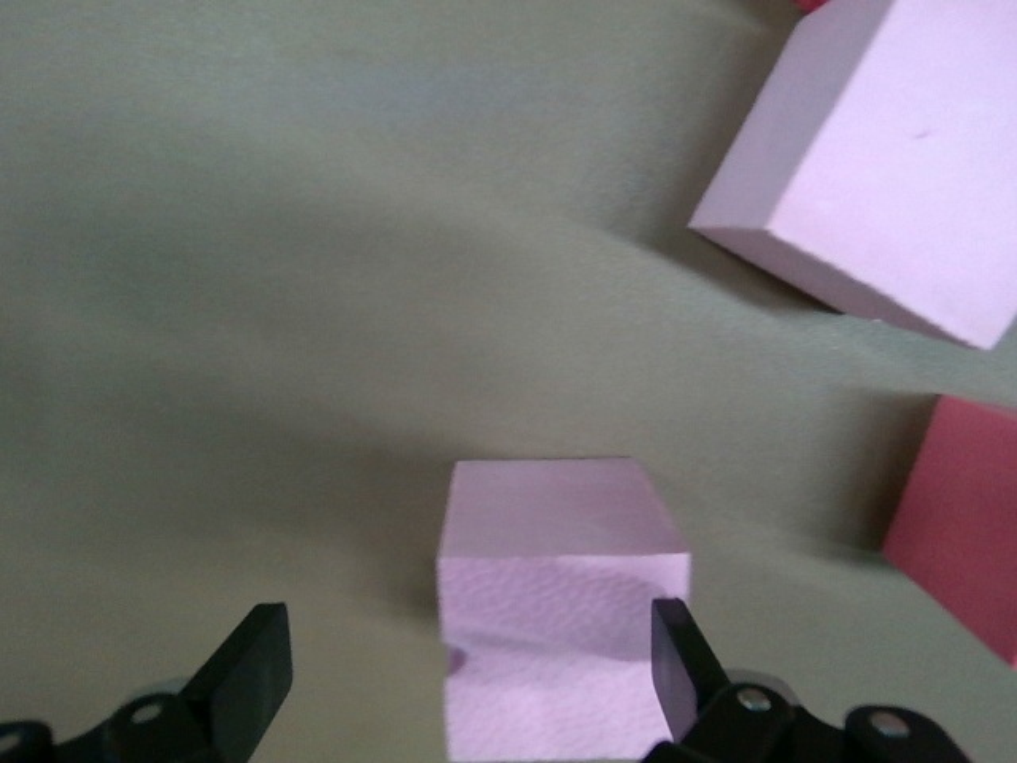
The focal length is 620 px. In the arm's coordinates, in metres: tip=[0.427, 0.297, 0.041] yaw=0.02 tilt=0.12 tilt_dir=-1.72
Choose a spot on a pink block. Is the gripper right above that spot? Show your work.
Pink block: pixel (547, 587)
Where the gripper would land: (471, 608)
Error right in the image ≈ 0.019 m
Error up in the image ≈ 0.020 m
Image right, in the arm's axes = (cos(yaw), sin(yaw)) = (cos(0.02), sin(0.02)) = (1.000, 0.020)
Image up, in the arm's axes = (-sin(yaw), cos(yaw)) = (-0.020, 1.000)
Move = error right × image right + error up × image up = 0.019 × (1.000, 0.020) + 0.020 × (-0.020, 1.000) = (0.019, 0.020) m
New position = tip + move = (0.427, 0.297) + (0.019, 0.020) = (0.446, 0.317) m
Length of the move = √(0.019² + 0.020²) = 0.028 m
Lined up (within 0.02 m)? 0.028 ≥ 0.02, so no
